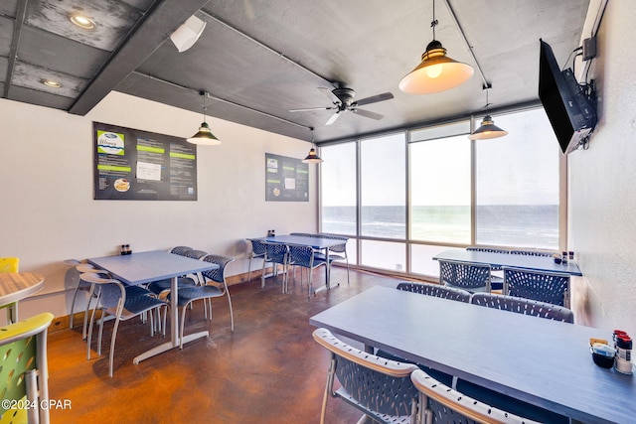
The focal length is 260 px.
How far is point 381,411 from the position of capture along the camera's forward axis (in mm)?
1125

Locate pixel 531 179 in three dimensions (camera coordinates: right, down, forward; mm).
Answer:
(3238, -498, 3998)

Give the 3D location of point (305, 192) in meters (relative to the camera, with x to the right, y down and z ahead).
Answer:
(-0.30, -0.48, 6.35)

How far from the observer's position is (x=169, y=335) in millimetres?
2887

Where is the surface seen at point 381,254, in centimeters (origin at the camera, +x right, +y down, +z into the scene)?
(136, 92, 565)

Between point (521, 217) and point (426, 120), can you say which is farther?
point (426, 120)

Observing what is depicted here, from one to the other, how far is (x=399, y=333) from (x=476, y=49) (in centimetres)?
289

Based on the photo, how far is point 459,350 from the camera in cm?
114

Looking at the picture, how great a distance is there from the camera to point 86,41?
1.95 m

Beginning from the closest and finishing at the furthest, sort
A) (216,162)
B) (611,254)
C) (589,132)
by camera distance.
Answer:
(611,254), (589,132), (216,162)

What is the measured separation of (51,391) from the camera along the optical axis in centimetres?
198

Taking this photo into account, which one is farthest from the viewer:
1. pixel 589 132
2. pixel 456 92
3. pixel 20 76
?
pixel 456 92

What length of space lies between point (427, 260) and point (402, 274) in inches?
22.0

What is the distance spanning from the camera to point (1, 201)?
2.74 meters

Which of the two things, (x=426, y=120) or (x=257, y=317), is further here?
(x=426, y=120)

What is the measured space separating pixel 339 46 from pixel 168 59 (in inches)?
70.5

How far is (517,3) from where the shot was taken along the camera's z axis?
6.79 ft

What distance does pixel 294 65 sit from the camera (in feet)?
9.64

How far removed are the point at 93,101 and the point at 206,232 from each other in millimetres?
2273

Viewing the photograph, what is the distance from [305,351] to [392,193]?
12.4 ft

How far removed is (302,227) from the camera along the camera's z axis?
20.7 feet

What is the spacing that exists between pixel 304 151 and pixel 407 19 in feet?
13.9

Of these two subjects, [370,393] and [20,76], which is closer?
[370,393]
